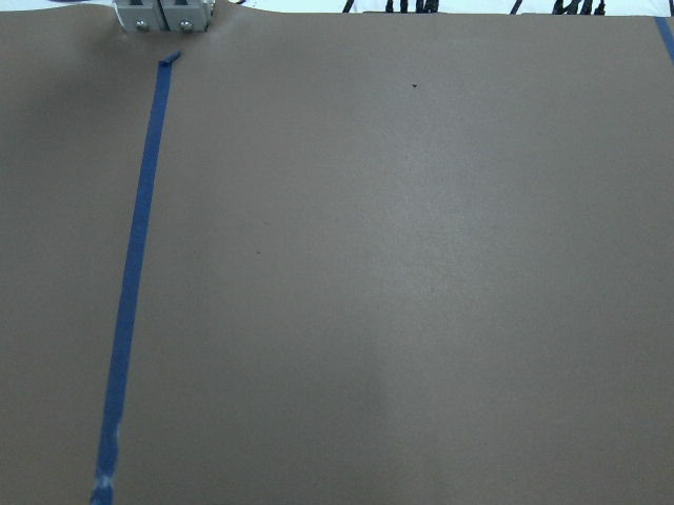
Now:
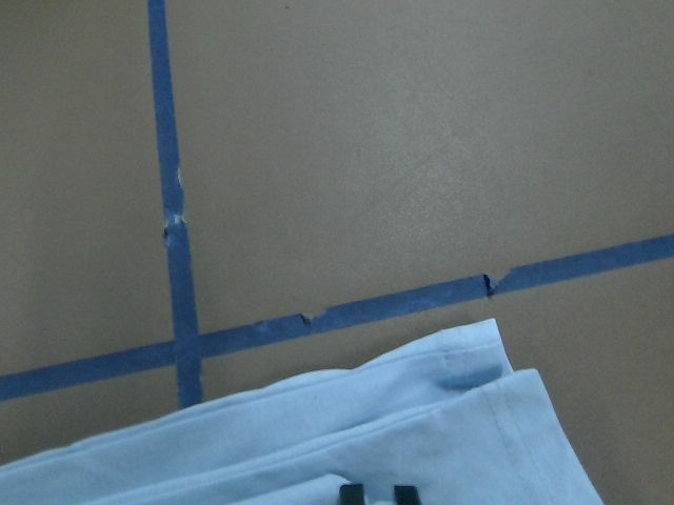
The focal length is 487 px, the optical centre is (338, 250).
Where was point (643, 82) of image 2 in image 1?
[564, 406]
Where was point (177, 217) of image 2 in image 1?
[106, 479]
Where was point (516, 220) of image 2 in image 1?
out of view
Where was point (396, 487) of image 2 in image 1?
out of view
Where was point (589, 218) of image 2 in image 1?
out of view
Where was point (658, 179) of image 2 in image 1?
out of view
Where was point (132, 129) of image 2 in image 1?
[87, 368]
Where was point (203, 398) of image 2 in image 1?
out of view
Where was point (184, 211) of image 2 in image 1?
[114, 475]
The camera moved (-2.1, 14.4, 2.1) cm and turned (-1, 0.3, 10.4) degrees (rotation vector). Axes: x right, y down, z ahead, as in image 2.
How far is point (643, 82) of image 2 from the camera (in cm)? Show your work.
Match in image 1: (564, 406)
Lens distortion: small
With the camera's turn undone = (564, 406) rotated by (1, -0.3, -10.4) degrees = (583, 354)
Disparity in y = 354 - 82 = 272 px
Pixels from centre = 354 - 250 = 104 px
Depth = (focal length × move down - pixels from centre × move ahead) / disparity = (487 × 14.4 - 104 × 2.1) / 272 = (7012.8 - 218.4) / 272 = 6794.4 / 272 = 25.0 cm
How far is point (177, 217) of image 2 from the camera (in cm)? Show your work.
Match in image 1: (106, 479)
Lens distortion: small
With the camera's turn undone = (106, 479) rotated by (1, -0.3, -10.4) degrees = (149, 507)
Disparity in y = 507 - 217 = 290 px
Pixels from centre = 507 - 250 = 257 px
Depth = (focal length × move down - pixels from centre × move ahead) / disparity = (487 × 14.4 - 257 × 2.1) / 290 = (7012.8 - 539.7) / 290 = 6473.1 / 290 = 22.3 cm
